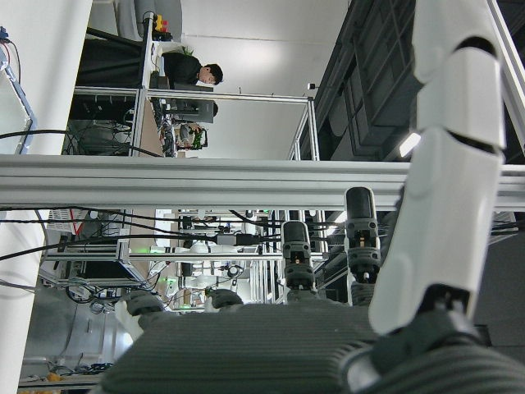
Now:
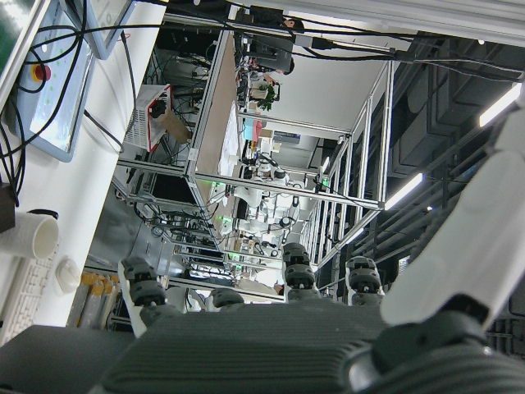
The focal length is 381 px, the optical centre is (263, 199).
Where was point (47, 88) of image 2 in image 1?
out of view
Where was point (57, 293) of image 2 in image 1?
out of view
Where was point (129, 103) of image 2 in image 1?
[39, 233]
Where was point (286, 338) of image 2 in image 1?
on the gripper
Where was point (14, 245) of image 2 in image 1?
out of view
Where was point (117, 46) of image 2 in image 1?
hidden
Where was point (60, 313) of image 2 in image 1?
out of view
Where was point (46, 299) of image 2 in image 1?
out of view
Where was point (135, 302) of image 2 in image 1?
on the gripper
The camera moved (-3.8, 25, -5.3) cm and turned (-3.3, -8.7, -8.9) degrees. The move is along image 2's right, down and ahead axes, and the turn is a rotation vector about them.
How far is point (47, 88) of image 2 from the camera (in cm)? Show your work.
Match in image 1: out of view, so can't triangulate
Estimated depth ≈ 73.3 cm
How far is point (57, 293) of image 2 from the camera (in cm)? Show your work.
Match in image 1: out of view, so can't triangulate
Estimated depth ≈ 97.5 cm
